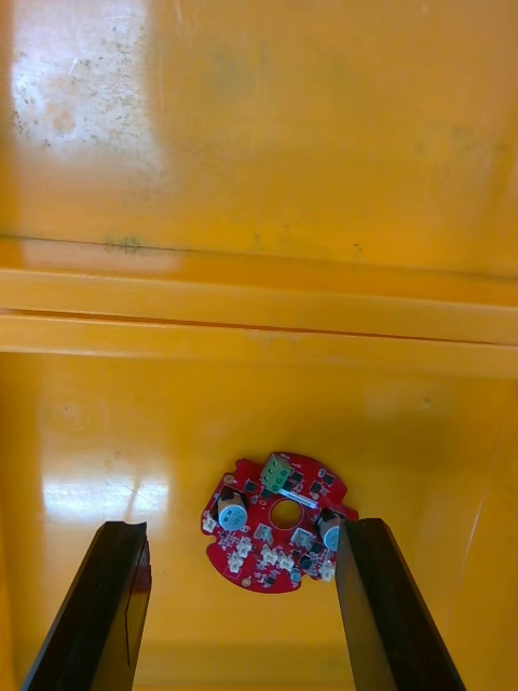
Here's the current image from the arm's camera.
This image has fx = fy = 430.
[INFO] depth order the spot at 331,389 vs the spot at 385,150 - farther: spot at 331,389
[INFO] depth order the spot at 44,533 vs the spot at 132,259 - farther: spot at 44,533
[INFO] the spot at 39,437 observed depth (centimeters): 24.1
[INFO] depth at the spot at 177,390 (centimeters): 23.6
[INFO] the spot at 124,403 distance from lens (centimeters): 23.6
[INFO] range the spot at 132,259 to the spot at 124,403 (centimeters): 8.2
